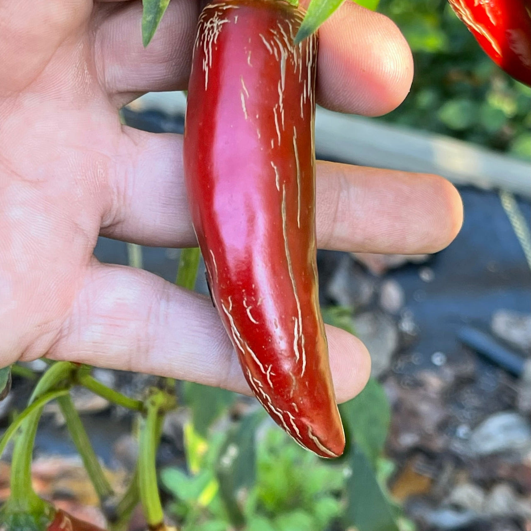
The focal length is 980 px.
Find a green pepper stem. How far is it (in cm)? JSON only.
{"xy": [28, 439], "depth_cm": 25.1}
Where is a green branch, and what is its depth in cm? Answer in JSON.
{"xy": [85, 448], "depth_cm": 27.3}
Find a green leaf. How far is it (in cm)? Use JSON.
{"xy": [238, 463], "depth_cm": 30.7}
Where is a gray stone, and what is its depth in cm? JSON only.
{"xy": [377, 338], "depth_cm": 41.1}
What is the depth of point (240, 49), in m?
0.23
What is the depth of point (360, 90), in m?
0.26
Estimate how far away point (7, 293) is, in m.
0.26
